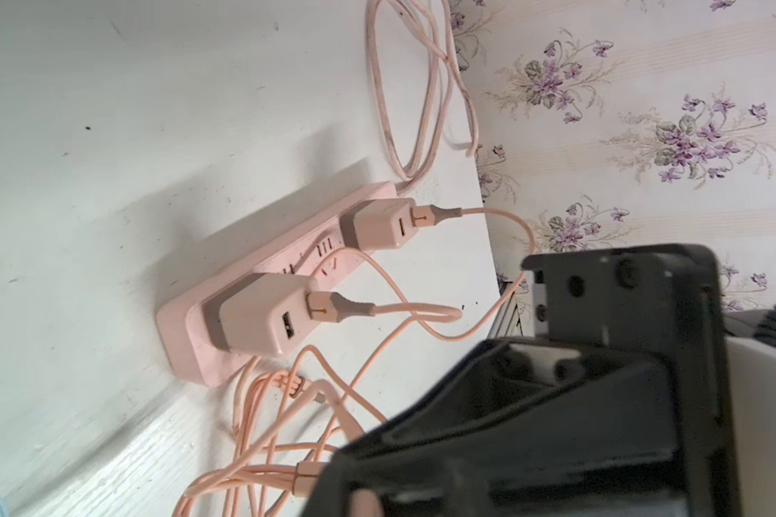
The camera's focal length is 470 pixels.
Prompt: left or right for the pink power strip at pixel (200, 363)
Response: Hmm, left.

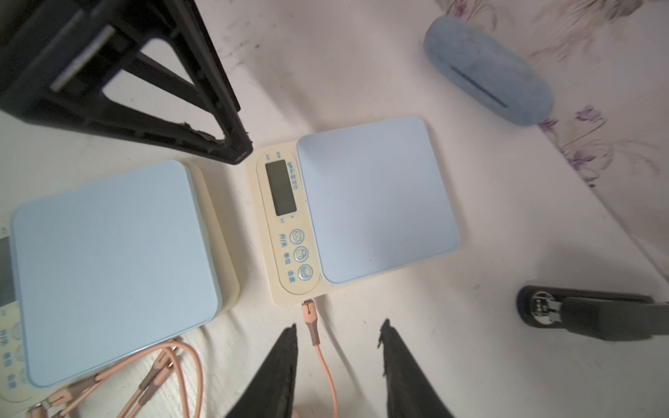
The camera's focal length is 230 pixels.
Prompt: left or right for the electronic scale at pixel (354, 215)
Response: Hmm, right.

